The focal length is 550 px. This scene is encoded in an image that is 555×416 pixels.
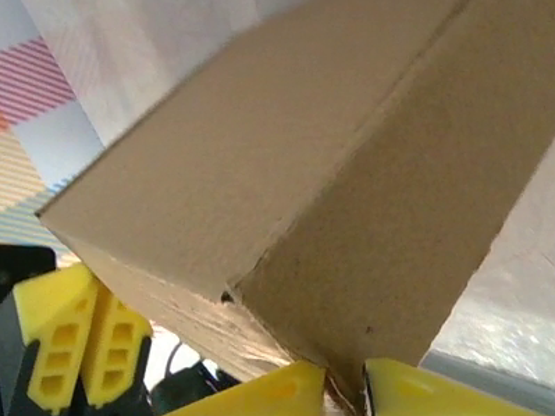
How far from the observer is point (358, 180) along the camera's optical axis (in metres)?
0.101

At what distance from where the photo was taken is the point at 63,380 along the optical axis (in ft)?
0.843

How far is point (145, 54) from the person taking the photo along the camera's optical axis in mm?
447

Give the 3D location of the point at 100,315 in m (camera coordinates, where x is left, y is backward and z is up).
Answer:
(0.080, -0.262, -0.049)

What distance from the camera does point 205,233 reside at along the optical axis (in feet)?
0.377

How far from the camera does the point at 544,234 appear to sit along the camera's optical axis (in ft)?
0.700

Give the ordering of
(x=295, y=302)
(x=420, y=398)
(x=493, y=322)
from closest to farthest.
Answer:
(x=420, y=398), (x=295, y=302), (x=493, y=322)

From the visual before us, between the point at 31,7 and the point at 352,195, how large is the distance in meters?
0.653

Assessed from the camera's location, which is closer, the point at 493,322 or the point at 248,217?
the point at 248,217

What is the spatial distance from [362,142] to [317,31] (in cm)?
9.8

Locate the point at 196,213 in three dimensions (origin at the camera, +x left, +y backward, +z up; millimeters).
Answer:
(18, -127, -1)

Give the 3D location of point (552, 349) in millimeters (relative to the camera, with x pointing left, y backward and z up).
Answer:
(-129, -246, -67)

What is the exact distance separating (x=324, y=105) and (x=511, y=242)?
14.4 cm

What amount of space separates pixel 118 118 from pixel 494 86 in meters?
0.530

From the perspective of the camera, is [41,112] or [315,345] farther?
[41,112]

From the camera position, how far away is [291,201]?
0.331 feet

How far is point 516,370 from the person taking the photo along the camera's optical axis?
276mm

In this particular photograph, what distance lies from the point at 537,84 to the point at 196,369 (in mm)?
450

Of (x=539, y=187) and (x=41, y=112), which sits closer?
(x=539, y=187)

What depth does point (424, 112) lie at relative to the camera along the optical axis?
10.8 centimetres

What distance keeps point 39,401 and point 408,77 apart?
22.1cm

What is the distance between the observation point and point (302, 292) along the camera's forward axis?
0.314 feet

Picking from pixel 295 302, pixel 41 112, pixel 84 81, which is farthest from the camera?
pixel 41 112
